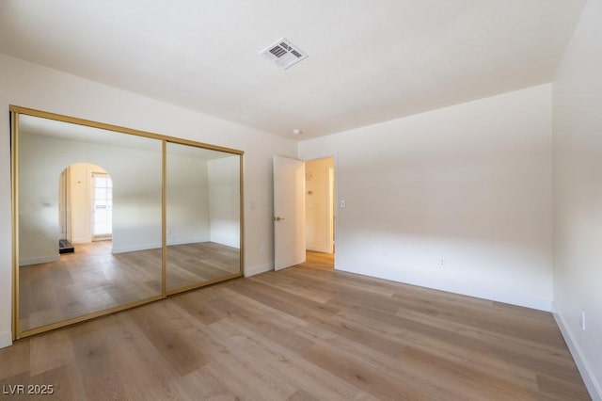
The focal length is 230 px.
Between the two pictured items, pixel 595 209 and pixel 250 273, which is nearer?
pixel 595 209

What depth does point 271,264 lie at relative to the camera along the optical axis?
4355 millimetres

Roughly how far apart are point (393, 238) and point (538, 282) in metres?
1.64

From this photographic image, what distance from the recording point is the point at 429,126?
10.7ft

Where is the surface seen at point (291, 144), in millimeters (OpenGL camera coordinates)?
(-209, 1186, -4781)

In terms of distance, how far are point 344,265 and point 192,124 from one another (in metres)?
3.43

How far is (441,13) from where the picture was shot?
60.8 inches

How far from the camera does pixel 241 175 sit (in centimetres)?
391

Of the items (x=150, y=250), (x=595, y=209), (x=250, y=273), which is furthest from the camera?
(x=250, y=273)

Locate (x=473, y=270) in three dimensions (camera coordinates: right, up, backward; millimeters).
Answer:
(2249, -913, -2939)

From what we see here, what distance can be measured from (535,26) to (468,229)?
7.09 feet

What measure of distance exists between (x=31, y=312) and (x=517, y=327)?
188 inches

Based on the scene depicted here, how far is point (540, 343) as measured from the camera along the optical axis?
77.9 inches

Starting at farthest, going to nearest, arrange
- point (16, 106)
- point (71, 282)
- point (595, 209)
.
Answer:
point (71, 282) → point (16, 106) → point (595, 209)

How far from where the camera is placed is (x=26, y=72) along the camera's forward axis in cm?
209

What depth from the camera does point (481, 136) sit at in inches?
113

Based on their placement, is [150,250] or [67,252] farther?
[150,250]

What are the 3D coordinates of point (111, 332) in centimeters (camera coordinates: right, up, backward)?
(-183, -128, -218)

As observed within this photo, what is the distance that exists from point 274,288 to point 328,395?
1984 millimetres

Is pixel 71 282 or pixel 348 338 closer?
pixel 348 338

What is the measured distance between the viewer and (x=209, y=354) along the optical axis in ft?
6.14

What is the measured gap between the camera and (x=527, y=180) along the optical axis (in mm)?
2615

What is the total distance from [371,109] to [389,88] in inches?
24.2
